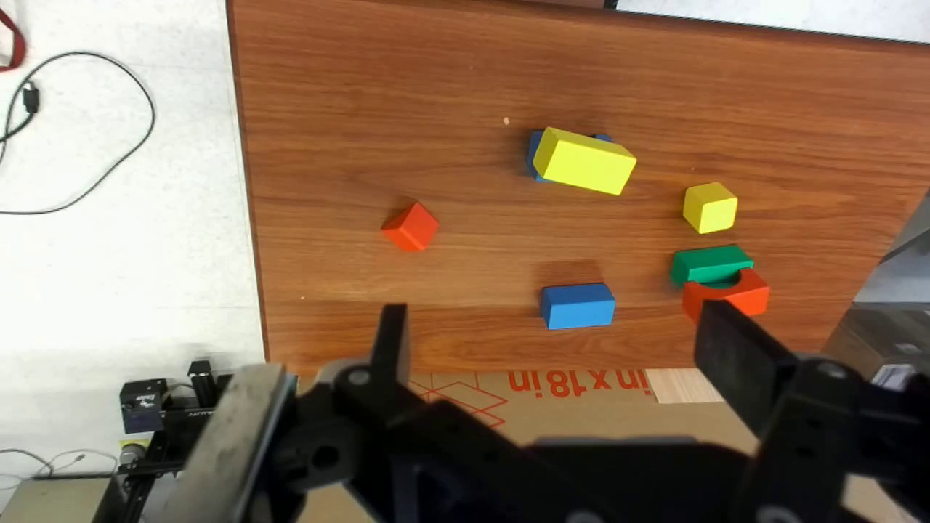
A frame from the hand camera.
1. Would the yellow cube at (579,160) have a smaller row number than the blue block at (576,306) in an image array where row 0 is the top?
yes
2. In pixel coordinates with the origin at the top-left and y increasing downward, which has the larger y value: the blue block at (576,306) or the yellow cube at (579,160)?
the blue block
